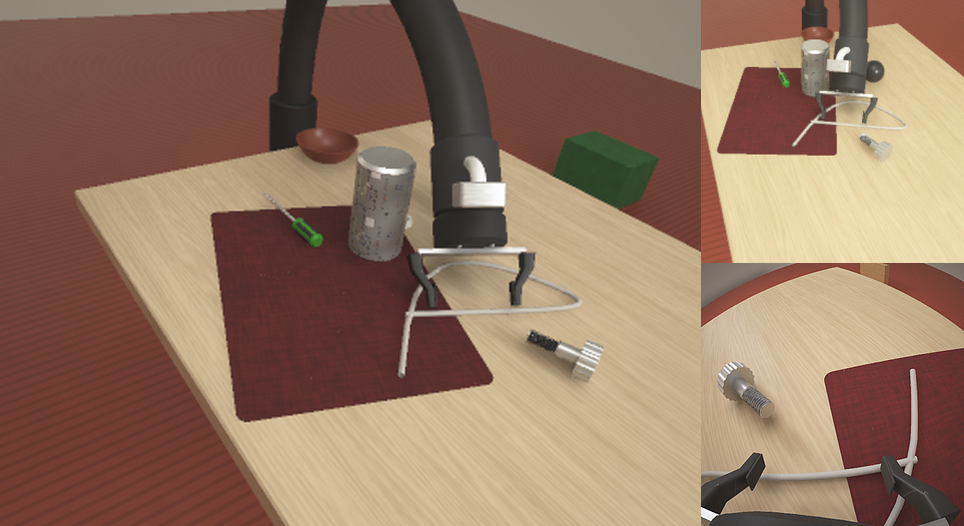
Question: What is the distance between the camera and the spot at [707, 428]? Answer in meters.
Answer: Approx. 0.143 metres.

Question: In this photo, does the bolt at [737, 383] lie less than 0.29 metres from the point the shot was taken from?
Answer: Yes.

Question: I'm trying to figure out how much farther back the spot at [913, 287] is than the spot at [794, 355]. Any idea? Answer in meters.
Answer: Approx. 1.683 metres.

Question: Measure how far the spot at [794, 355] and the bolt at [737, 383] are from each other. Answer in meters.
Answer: Approx. 0.074 metres.

